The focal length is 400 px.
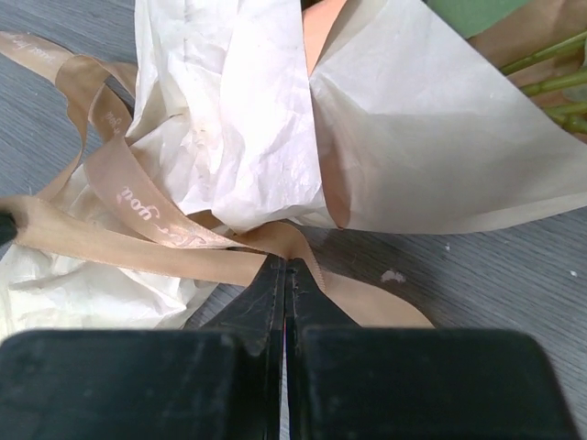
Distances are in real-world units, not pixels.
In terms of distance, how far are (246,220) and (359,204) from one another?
1.45 inches

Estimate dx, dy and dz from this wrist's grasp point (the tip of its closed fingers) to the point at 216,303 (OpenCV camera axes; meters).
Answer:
(-0.041, 0.031, 0.077)

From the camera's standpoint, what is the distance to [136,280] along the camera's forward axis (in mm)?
192

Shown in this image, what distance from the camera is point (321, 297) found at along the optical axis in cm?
10.2

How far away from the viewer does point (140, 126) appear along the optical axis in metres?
0.162

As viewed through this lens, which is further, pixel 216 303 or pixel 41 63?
pixel 41 63

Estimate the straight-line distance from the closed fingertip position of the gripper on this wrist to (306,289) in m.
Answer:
0.043

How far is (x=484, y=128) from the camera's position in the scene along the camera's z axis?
89 millimetres

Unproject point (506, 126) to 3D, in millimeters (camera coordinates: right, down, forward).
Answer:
(47, -20, 87)

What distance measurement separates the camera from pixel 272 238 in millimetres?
151

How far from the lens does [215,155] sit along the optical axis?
0.133 metres

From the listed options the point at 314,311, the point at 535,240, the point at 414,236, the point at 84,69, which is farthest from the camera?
the point at 84,69

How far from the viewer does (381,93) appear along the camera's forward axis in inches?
3.91

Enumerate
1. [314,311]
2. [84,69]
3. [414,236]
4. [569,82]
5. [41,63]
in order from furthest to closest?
[41,63], [84,69], [414,236], [569,82], [314,311]

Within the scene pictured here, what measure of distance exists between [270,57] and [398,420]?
101mm

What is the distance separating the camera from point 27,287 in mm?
190

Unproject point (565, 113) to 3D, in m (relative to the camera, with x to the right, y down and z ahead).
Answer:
(0.080, -0.031, 0.115)

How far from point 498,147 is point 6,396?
0.096 m

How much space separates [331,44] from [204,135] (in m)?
0.055

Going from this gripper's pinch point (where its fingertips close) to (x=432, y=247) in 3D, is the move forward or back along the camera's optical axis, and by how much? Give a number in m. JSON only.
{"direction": "forward", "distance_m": 0.020}

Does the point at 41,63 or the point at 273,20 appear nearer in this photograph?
the point at 273,20

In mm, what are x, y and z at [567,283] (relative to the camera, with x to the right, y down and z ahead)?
(103, 24, 147)

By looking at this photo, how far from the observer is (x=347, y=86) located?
10.4 centimetres

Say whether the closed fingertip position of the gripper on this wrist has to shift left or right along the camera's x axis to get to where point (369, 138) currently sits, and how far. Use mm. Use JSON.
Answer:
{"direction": "right", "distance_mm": 23}

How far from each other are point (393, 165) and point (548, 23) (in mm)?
75

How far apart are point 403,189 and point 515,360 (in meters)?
0.084

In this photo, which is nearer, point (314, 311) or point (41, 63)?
point (314, 311)
